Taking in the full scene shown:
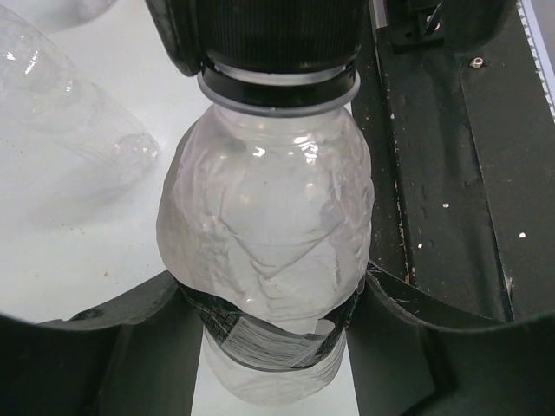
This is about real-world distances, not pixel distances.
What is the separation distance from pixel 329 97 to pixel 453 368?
2.07 inches

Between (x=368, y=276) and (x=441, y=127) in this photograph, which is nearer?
(x=368, y=276)

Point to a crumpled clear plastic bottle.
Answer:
(265,217)

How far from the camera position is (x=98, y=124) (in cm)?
27.7

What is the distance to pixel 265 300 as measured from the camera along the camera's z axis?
0.086 meters

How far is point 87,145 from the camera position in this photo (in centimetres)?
28.4

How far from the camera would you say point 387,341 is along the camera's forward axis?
7.9cm

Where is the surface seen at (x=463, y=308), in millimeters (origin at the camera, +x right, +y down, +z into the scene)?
(131, 70, 241)

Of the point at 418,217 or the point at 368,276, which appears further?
the point at 418,217

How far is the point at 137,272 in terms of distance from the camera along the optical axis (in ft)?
1.051

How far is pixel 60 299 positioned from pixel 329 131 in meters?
0.364

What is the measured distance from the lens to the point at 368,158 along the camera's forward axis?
0.090 m

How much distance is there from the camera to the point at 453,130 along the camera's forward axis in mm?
278

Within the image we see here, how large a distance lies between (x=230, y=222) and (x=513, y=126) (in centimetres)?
28.2

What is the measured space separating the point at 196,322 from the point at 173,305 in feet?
0.084

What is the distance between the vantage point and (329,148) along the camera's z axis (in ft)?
0.246

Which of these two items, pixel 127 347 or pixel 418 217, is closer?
pixel 127 347

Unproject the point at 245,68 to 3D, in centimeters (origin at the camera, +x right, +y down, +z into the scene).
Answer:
(-0.6, -2.6, 6.1)
